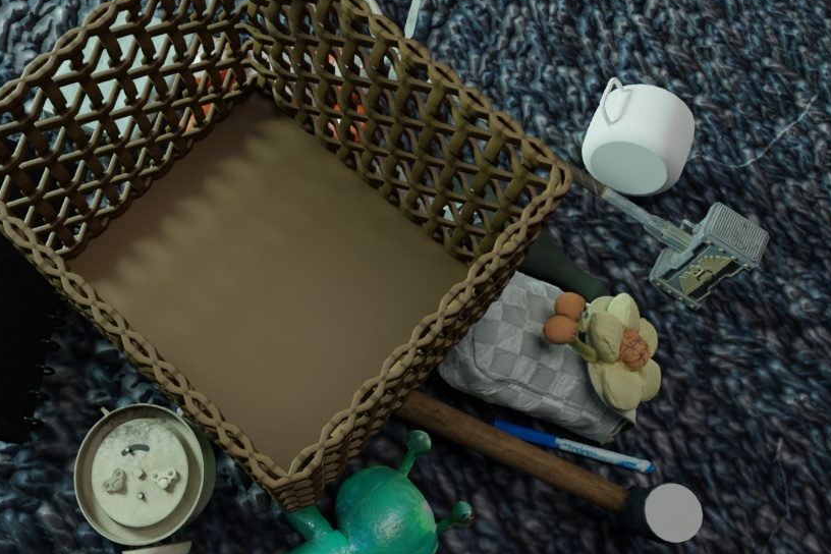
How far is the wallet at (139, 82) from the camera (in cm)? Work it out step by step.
Edge pixels: (90, 133), (194, 33)
True size across the view: about 12.5 cm
Size in the image = sqrt((194 - 90)^2 + (133 - 33)^2) = 144 px
Focal length: about 930 px
Depth = focal length * true size / size in the image = 930 * 12.5 / 144 = 80.7 cm
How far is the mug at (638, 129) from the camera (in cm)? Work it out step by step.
Edge pixels: (662, 88), (617, 191)
True size across the view: about 10.6 cm
Size in the image = sqrt((662 - 617)^2 + (191 - 88)^2) = 112 px
Depth = focal length * true size / size in the image = 930 * 10.6 / 112 = 88.0 cm
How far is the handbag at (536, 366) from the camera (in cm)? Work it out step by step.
Edge pixels: (481, 318), (619, 434)
True size across the view: about 14.3 cm
Size in the image = sqrt((619 - 481)^2 + (434 - 318)^2) = 180 px
Depth = focal length * true size / size in the image = 930 * 14.3 / 180 = 73.9 cm
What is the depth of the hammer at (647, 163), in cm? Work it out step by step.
Edge pixels: (610, 79), (750, 269)
True size across the view: about 21.4 cm
Size in the image = sqrt((750 - 610)^2 + (269 - 79)^2) = 236 px
Depth = focal length * true size / size in the image = 930 * 21.4 / 236 = 84.3 cm
